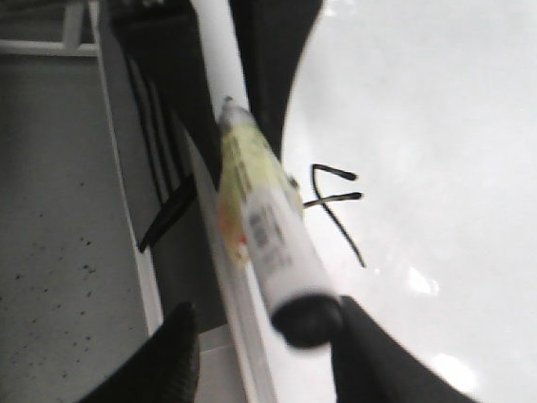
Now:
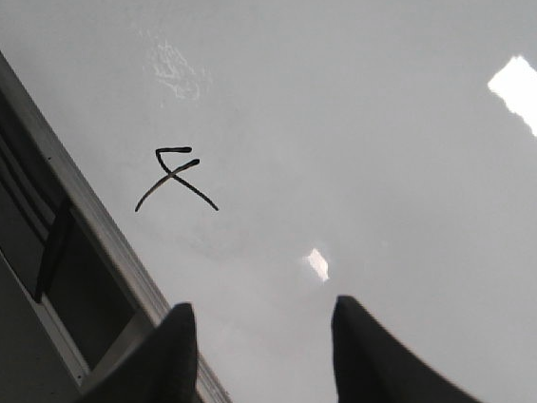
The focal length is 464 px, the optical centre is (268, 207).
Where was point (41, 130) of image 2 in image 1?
hidden
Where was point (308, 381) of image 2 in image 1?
out of view
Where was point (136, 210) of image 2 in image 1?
hidden
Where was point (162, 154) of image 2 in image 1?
[317, 172]
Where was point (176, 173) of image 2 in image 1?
[327, 202]
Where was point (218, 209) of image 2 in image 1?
[364, 266]
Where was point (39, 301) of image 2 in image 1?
[142, 251]
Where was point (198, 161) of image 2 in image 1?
[359, 195]
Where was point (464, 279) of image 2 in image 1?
out of view
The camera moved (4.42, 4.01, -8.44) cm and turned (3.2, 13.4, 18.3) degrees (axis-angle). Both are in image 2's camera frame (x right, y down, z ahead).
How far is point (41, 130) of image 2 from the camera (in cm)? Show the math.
Match in image 1: hidden, so can't triangulate
Estimated depth ≈ 40.8 cm
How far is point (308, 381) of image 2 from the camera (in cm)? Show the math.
Match in image 1: out of view, so can't triangulate
Estimated depth ≈ 34.6 cm
